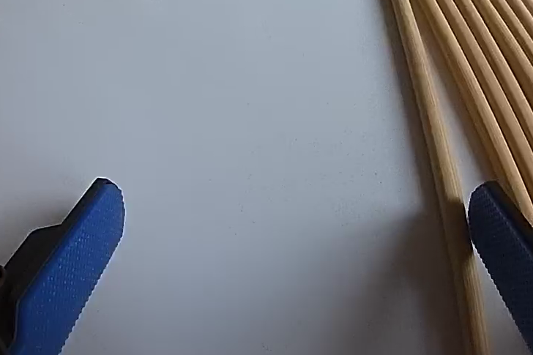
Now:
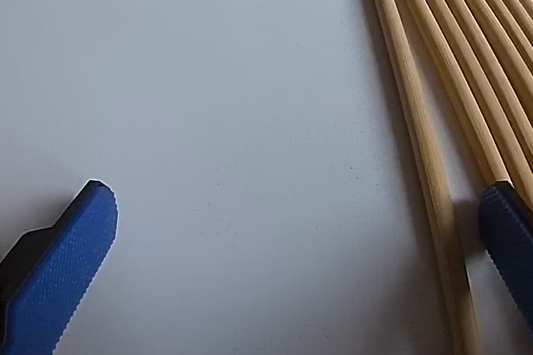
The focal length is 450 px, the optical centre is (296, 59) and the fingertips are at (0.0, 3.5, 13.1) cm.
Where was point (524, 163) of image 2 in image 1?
out of view
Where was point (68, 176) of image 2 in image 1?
[79, 182]
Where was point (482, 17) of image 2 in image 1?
[498, 34]
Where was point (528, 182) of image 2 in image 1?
out of view
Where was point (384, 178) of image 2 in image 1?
[401, 186]
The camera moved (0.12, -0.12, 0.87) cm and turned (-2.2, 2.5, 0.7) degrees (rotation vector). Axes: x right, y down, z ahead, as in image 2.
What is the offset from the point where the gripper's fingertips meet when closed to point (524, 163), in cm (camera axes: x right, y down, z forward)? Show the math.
In image 1: out of view, so can't triangulate
Depth ~ 11.4 cm
Right of the camera ~ 6.5 cm
Down from the camera ~ 3.0 cm
From the fingertips = (right, down, depth) - fingertips = (6.5, 3.0, 11.4) - (0.0, 3.5, 13.1) = (6.5, -0.5, -1.7) cm
Between the fingers? no
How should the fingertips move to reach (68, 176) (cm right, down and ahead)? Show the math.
In image 1: (79, 182)
Lens distortion: too large to triangulate
Depth ~ 12.3 cm
Right of the camera ~ -7.1 cm
Down from the camera ~ 3.6 cm
From the fingertips = (right, down, depth) - fingertips = (-7.1, 3.6, 12.3) - (0.0, 3.5, 13.1) = (-7.1, 0.1, -0.8) cm
Between the fingers? no
